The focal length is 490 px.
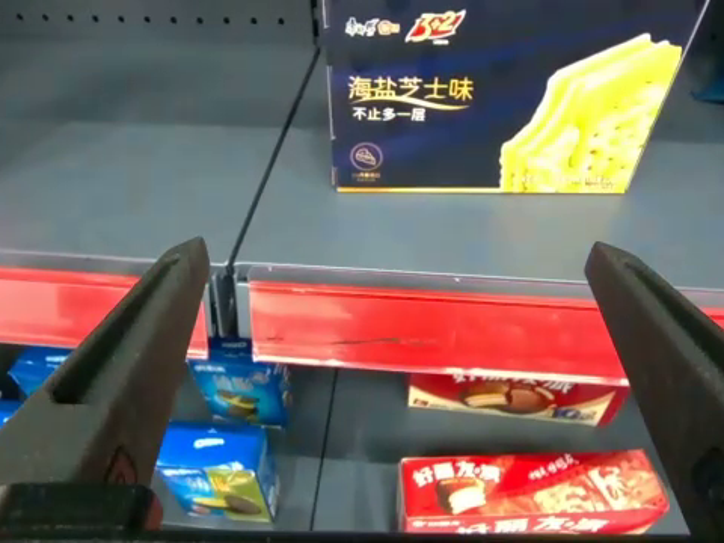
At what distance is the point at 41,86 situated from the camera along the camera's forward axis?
38.9cm

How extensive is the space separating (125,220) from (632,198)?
27.8 centimetres

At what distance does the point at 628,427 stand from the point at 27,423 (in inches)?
26.63

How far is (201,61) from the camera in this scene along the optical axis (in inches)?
16.60

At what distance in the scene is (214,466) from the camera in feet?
1.566

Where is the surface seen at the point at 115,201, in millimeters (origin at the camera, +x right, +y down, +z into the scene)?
(-138, -39, 276)

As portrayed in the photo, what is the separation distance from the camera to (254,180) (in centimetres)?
28.9

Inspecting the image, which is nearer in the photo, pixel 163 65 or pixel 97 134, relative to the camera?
pixel 97 134

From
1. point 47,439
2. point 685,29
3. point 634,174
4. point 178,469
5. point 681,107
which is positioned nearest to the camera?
point 47,439

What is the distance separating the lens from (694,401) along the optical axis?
8.2cm

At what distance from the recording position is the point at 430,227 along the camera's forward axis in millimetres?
256

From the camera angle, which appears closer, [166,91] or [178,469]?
[166,91]

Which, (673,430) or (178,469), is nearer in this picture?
(673,430)

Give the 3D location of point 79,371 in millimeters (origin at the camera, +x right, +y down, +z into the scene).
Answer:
(-46, 16, 79)

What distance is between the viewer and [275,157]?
307mm

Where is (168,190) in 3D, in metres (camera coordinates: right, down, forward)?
(-0.111, -0.046, 0.283)

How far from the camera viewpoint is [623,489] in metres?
0.446

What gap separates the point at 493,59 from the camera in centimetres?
22.7

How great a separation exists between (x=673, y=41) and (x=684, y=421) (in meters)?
0.205

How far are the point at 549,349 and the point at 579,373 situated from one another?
0.021 metres

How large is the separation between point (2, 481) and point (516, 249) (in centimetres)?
22.1

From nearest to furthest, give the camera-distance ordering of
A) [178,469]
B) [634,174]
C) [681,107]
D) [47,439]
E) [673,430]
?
[47,439] → [673,430] → [634,174] → [681,107] → [178,469]

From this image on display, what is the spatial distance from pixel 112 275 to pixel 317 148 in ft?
0.468
